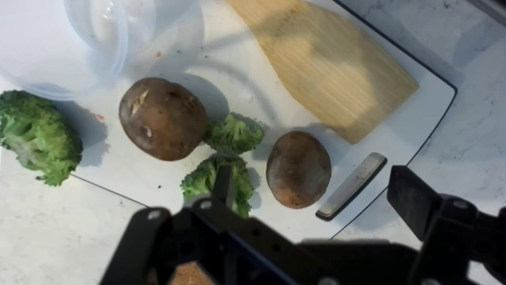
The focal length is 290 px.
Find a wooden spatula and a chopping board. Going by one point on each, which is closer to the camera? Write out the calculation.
Wooden spatula: at (327, 67), depth ≈ 19.0 cm
Chopping board: at (407, 122), depth ≈ 21.9 cm
Depths: 19.0 < 21.9
Answer: wooden spatula
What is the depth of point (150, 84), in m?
0.16
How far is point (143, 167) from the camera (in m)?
0.23
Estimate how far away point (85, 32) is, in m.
0.18
